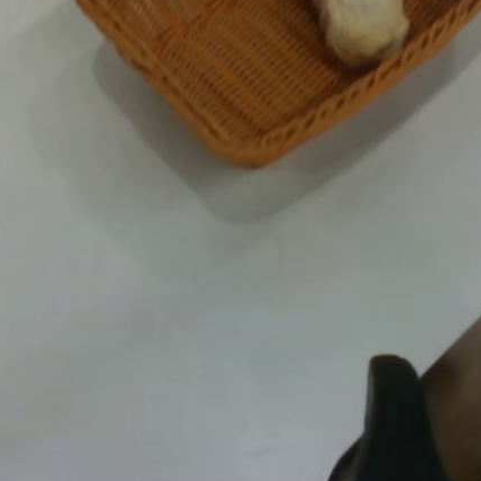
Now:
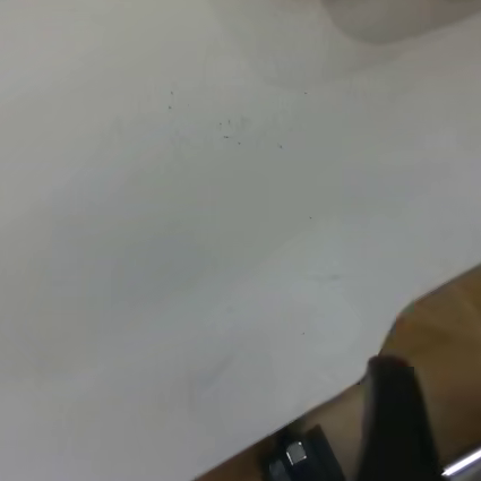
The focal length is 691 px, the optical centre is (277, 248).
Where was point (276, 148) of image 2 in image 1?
[183, 343]
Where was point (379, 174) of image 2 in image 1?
[283, 345]
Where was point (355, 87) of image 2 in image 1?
[243, 268]
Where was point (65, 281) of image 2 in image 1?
out of view
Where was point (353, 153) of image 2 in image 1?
[255, 330]
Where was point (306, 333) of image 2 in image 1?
out of view
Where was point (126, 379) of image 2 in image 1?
out of view
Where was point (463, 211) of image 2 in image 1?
[365, 361]
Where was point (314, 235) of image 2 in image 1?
[236, 420]
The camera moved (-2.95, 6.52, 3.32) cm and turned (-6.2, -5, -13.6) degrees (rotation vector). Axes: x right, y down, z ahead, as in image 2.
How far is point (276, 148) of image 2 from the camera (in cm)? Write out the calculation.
Same point in image 1: (183, 343)
Lens distortion: small
Without the rotation = (183, 343) rotated by (6.2, 5, 13.6) degrees = (233, 251)
Parallax in y = 251 - 148 = 103 px
Pixels from centre = 251 - 248 = 3 px
Depth = (focal length * move down - pixels from centre * move ahead) / parallax = (691 * 6.52 - 3 * 3.32) / 103 = (4505.32 - 9.96) / 103 = 4495.36 / 103 = 43.6 cm
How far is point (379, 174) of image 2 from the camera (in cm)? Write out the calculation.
Same point in image 1: (283, 345)
Lens distortion: small
Without the rotation = (283, 345) rotated by (6.2, 5, 13.6) degrees = (329, 276)
Parallax in y = 276 - 174 = 102 px
Pixels from centre = 276 - 248 = 28 px
Depth = (focal length * move down - pixels from centre * move ahead) / parallax = (691 * 6.52 - 28 * 3.32) / 102 = (4505.32 - 92.96) / 102 = 4412.36 / 102 = 43.3 cm
